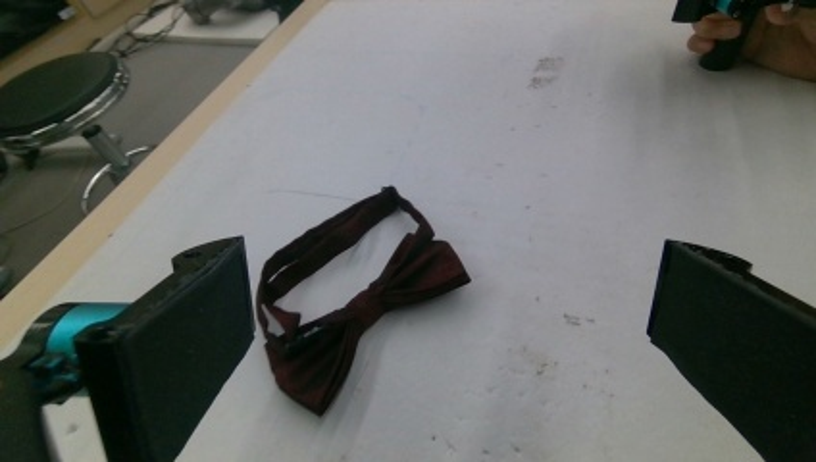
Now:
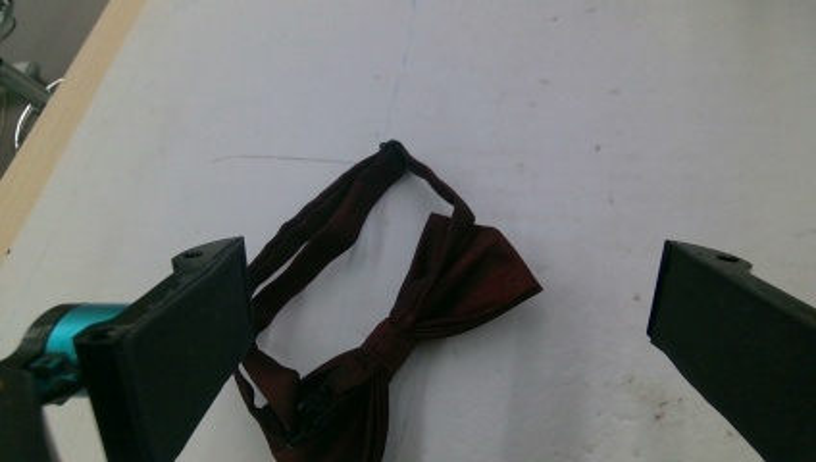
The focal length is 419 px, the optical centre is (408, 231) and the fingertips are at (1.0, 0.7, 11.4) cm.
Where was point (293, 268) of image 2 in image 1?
[310, 256]
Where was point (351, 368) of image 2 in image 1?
[336, 315]
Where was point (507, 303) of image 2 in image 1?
[446, 283]
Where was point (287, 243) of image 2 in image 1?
[308, 242]
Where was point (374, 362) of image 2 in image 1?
[352, 312]
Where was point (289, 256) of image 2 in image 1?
[308, 249]
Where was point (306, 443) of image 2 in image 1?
[297, 357]
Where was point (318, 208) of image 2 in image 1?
[333, 223]
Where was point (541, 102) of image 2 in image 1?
[495, 177]
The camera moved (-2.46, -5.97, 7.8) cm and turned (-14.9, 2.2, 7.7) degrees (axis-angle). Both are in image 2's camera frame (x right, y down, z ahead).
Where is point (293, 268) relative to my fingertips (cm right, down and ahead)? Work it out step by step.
In image 1: (310, 256)
Lens distortion: small
Without the rotation = (310, 256) rotated by (14.9, -2.2, -7.7) degrees = (288, 160)
Shift in y = 160 - 268 = -108 px
Pixels from centre = 160 - 231 = -71 px
Depth = (focal length * move down - pixels from centre * move ahead) / shift = (419 * (-5.97) - (-71) * 7.8) / (-108) = (-2501.43 - (-553.8)) / (-108) = -1947.63 / (-108) = 18.0 cm
Right of the camera = (x - centre x) * depth / focal length = (293 - 408) * 18.0 / 419 = -4.9 cm
Down from the camera = (y - centre y) * depth / focal length = (268 - 231) * 18.0 / 419 = 1.6 cm
Offset = (right, down, depth) - fingertips = (-4.9, 1.6, 18.0) - (1.0, 0.7, 11.4) = (-5.9, 0.9, 6.6) cm
If I closed now, would that point be between the fingertips? no
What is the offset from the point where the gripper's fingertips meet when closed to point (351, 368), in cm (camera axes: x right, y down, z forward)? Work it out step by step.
In image 1: (336, 315)
Lens distortion: small
Without the rotation = (336, 315) rotated by (14.9, -2.2, -7.7) degrees = (325, 215)
Shift in y = 215 - 368 = -153 px
Pixels from centre = 215 - 231 = -16 px
Depth = (focal length * move down - pixels from centre * move ahead) / shift = (419 * (-5.97) - (-16) * 7.8) / (-153) = (-2501.43 - (-124.8)) / (-153) = -2376.63 / (-153) = 15.5 cm
Right of the camera = (x - centre x) * depth / focal length = (351 - 408) * 15.5 / 419 = -2.1 cm
Down from the camera = (y - centre y) * depth / focal length = (368 - 231) * 15.5 / 419 = 5.1 cm
Offset = (right, down, depth) - fingertips = (-2.1, 5.1, 15.5) - (1.0, 0.7, 11.4) = (-3.1, 4.4, 4.1) cm
If I closed now, would that point be between the fingertips? no
